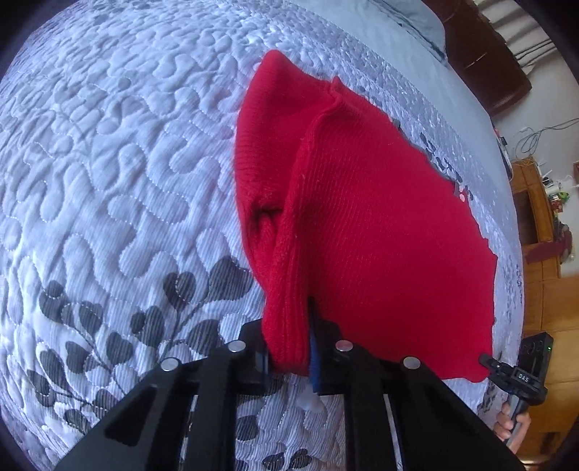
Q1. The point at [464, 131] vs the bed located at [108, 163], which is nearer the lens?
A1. The bed located at [108, 163]

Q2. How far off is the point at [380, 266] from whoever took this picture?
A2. Approx. 155 mm

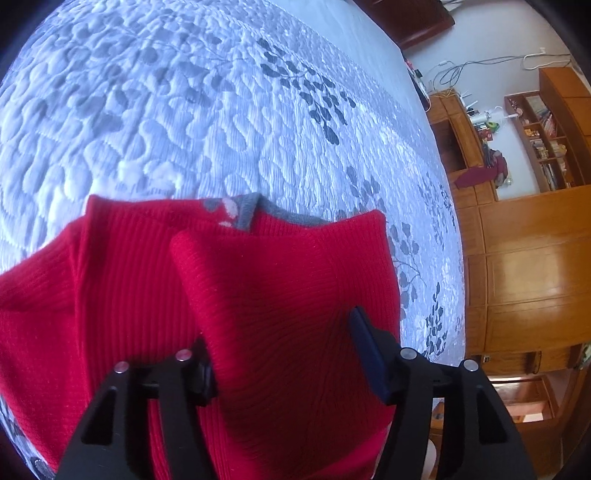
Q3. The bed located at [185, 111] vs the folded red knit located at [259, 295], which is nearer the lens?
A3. The folded red knit

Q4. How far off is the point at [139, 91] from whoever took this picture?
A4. Approx. 103 mm

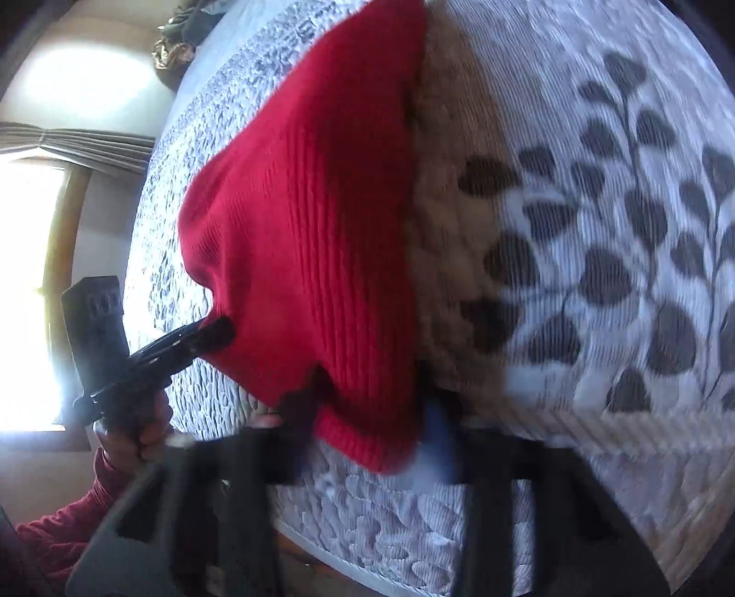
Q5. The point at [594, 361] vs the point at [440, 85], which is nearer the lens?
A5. The point at [594, 361]

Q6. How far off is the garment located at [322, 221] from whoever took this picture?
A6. Approx. 102 mm

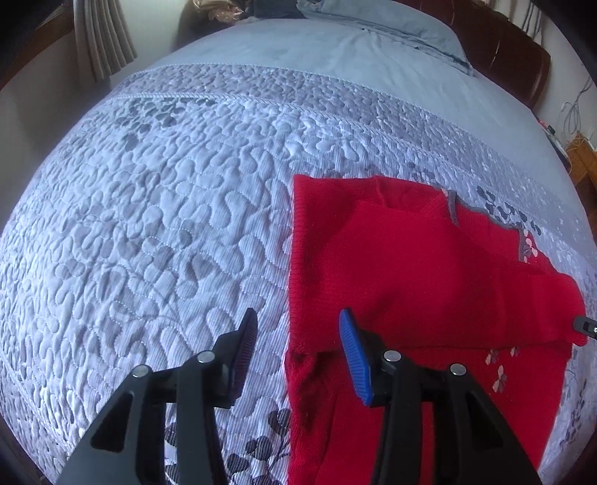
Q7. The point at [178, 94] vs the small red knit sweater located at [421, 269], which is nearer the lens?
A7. The small red knit sweater located at [421, 269]

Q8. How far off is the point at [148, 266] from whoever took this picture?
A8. Approx. 162 mm

